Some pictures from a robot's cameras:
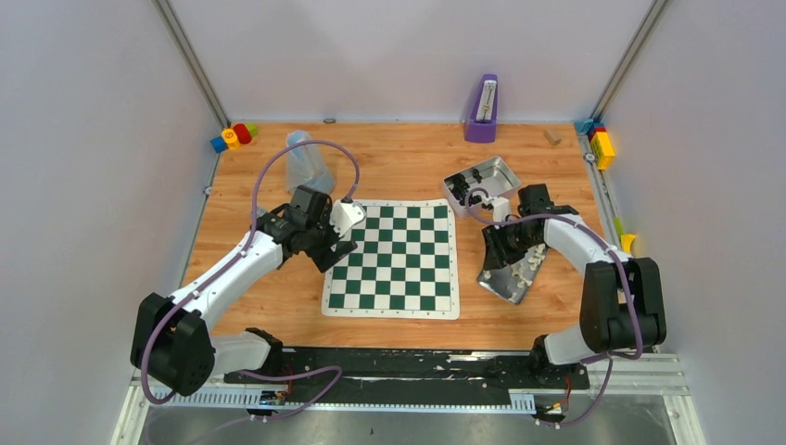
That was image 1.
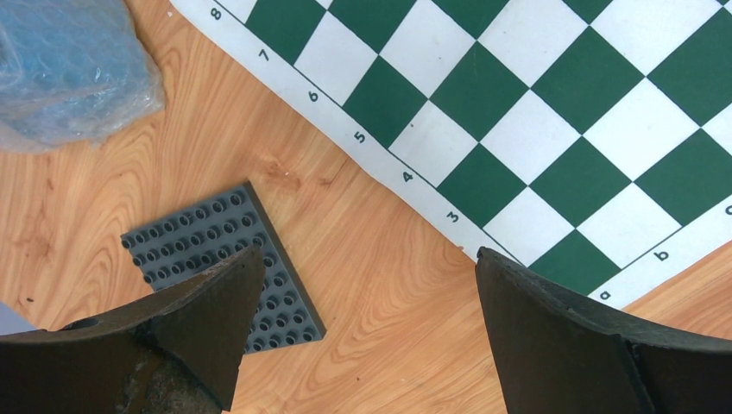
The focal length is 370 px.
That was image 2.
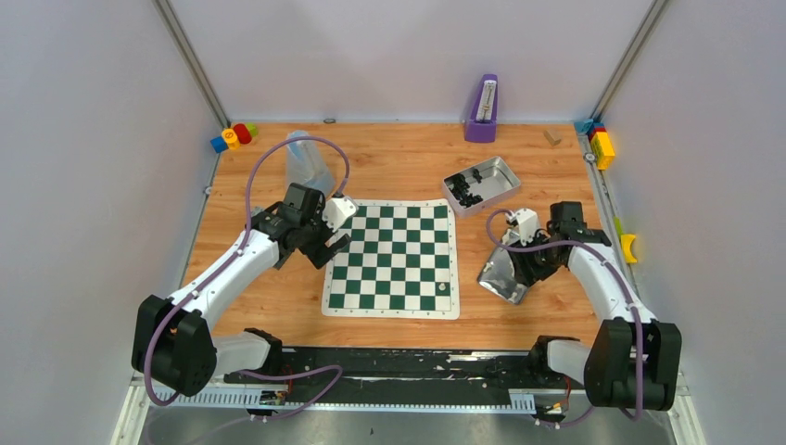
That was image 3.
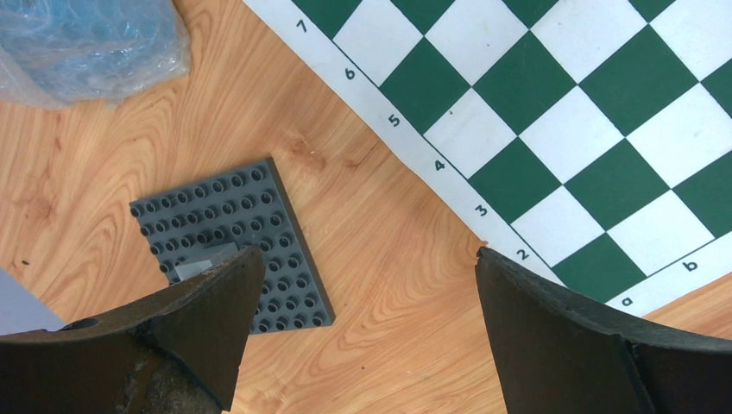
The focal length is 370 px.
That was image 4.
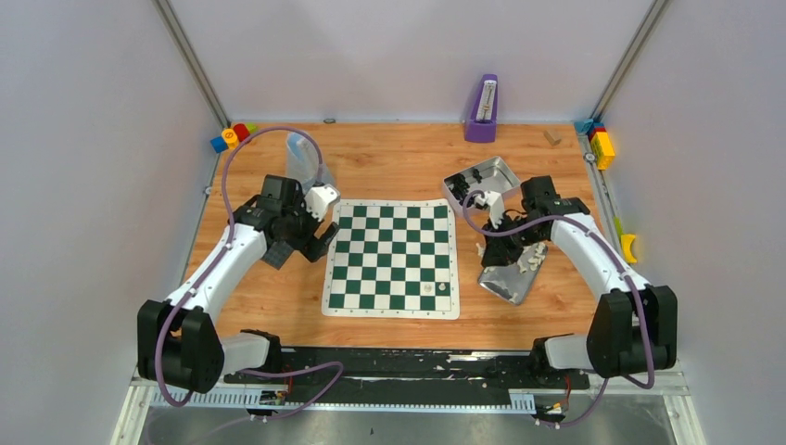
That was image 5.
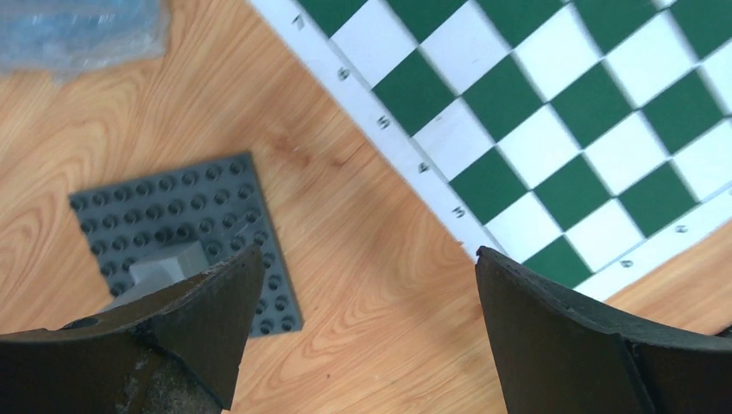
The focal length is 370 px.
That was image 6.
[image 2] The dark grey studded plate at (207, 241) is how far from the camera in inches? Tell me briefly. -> Roughly 10.6 in from the viewpoint.
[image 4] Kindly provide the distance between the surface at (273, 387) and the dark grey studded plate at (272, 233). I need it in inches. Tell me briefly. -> Somewhere around 6.2 in.
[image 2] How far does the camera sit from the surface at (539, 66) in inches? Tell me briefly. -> Roughly 7.4 in.
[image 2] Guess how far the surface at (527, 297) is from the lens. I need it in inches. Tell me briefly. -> 4.0 in.
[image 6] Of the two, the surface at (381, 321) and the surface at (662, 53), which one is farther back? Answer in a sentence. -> That's the surface at (381, 321).
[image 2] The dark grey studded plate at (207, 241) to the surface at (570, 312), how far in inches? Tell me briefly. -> roughly 9.8 in
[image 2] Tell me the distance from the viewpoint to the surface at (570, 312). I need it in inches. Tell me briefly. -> Approximately 3.3 in.
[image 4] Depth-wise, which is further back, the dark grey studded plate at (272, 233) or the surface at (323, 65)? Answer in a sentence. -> The dark grey studded plate at (272, 233) is the more distant one.
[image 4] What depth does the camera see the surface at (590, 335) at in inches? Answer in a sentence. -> It's roughly 2.9 in from the lens.
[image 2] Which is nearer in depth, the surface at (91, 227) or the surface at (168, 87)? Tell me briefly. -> The surface at (168, 87).
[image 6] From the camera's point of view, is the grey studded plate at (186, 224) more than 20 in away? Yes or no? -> no
